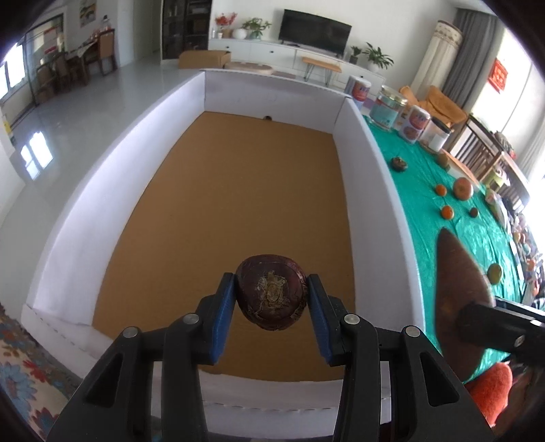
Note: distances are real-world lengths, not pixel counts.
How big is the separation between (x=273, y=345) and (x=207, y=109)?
1.396ft

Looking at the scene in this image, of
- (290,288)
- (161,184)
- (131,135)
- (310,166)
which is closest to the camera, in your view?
(290,288)

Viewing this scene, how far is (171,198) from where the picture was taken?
0.248 m

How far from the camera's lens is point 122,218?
0.204 metres

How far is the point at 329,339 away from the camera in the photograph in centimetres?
6.9

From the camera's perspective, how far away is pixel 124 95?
1.573 meters

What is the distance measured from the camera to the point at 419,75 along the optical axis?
5.432ft

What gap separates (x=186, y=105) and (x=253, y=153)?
146 millimetres

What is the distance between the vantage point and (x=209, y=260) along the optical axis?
213 mm

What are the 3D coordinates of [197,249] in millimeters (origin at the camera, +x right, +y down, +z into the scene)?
(-78, 27, 218)

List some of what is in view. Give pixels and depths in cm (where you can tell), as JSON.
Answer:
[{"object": "brown cardboard floor", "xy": [218, 211], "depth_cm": 25.0}, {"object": "apple", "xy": [462, 188]}, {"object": "dried tan calyx", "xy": [271, 298], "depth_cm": 10.5}]

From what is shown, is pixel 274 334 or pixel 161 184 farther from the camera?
pixel 161 184

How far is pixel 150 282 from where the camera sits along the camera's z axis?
0.186 m

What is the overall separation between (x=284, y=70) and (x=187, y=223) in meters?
2.767

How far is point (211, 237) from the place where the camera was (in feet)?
0.752

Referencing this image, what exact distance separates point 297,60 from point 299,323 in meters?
2.840

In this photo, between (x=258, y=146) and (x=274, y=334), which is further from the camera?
(x=258, y=146)

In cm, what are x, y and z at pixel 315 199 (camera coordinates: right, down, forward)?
(6.4, -3.5, 28.7)
